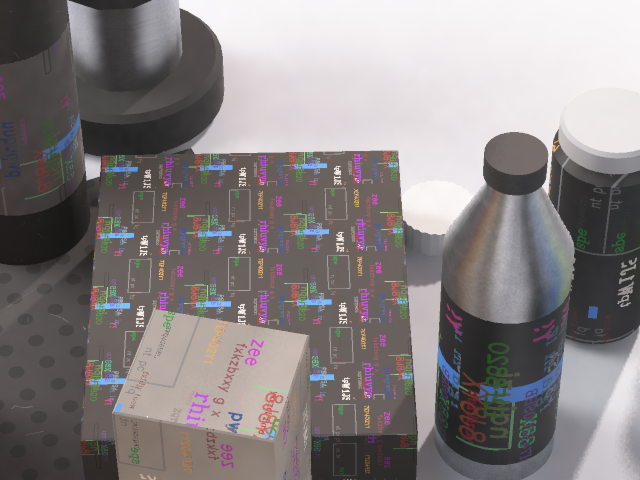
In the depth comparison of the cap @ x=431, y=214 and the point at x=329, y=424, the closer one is the point at x=329, y=424.
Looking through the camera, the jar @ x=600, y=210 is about 1.13 metres away.
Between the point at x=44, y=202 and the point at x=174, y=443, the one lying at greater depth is the point at x=44, y=202.
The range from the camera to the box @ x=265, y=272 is 1.16 metres.
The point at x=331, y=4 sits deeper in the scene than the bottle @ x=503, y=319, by 0.37 metres.
